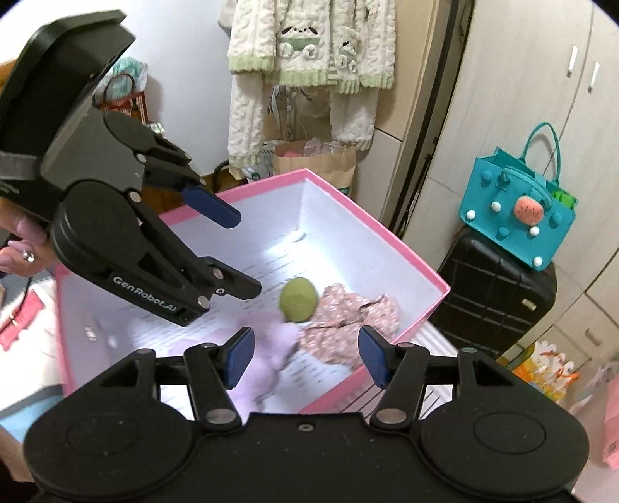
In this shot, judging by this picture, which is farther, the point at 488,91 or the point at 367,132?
the point at 367,132

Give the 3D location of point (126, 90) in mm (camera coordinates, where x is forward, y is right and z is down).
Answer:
(829, -715, -712)

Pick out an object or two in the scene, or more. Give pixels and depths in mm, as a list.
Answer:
- crumpled pink floral cloth [348,329]: 256 mm
- green soft ball [299,299]: 293 mm

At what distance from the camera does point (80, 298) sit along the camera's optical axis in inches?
8.54

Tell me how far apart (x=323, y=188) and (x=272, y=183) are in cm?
5.6

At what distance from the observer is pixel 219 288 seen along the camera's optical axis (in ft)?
0.542

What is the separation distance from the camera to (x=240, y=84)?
719 mm

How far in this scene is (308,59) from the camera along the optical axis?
2.204 feet

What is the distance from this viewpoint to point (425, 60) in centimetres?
75.1

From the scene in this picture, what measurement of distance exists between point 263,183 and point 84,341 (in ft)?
0.771

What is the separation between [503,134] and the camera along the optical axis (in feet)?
2.047

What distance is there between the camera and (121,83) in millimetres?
785

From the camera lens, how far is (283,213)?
13.47 inches

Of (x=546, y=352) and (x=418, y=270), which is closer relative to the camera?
(x=418, y=270)

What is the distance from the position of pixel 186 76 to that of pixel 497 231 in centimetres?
137.8

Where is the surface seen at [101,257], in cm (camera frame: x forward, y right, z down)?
(9.5, -8.2, -0.4)

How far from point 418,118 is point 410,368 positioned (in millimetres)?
1124
